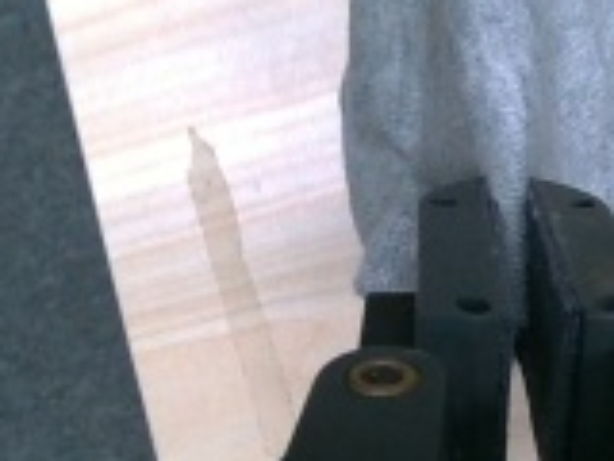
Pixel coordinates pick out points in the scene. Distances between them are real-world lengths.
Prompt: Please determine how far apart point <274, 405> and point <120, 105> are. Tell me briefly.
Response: About 3.6 inches.

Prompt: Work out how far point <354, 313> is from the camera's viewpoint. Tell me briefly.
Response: Point <354, 313> sits about 8.5 inches away.

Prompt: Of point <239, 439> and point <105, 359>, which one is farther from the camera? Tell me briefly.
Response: Looks like point <105, 359>.

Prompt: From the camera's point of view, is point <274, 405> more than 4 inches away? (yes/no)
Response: Yes.

